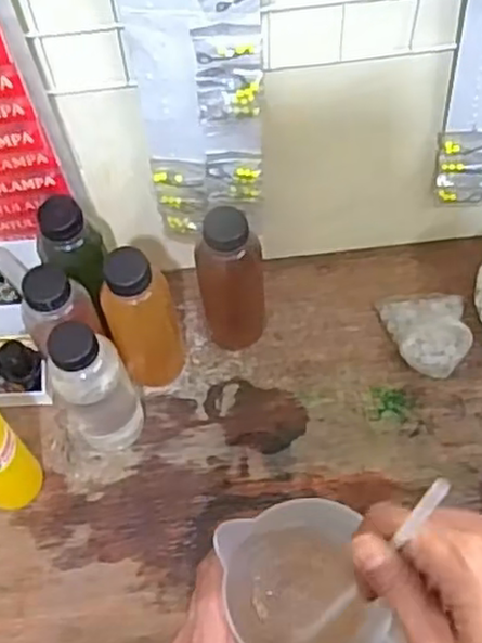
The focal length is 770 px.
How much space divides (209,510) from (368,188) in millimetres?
373

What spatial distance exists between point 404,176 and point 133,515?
1.430 ft

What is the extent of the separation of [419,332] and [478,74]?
26.5 centimetres

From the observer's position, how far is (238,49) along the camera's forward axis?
564 mm

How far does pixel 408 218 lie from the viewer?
0.830 metres

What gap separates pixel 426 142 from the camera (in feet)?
2.453

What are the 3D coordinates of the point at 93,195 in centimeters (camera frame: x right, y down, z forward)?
(-14.6, -12.4, 75.8)

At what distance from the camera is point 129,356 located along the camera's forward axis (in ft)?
2.463

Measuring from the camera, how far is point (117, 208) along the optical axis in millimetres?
779

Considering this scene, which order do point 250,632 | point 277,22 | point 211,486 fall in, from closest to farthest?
point 250,632, point 277,22, point 211,486

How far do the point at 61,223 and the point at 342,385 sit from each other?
332mm

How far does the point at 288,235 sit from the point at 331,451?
10.27 inches

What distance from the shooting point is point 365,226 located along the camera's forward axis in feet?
2.807

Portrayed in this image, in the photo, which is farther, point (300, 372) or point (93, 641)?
point (300, 372)

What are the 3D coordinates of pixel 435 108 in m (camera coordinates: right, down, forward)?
(0.179, -0.195, 0.708)

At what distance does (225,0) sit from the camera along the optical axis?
52.6 cm

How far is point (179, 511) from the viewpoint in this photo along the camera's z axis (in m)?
0.745

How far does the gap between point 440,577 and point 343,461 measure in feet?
1.454

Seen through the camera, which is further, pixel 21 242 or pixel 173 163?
pixel 21 242

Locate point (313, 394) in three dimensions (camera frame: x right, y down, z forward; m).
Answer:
(0.076, 0.076, 0.800)

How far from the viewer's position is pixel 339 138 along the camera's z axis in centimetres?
78.7

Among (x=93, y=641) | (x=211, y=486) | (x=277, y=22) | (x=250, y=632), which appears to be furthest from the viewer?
(x=211, y=486)

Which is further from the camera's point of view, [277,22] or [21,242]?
[21,242]
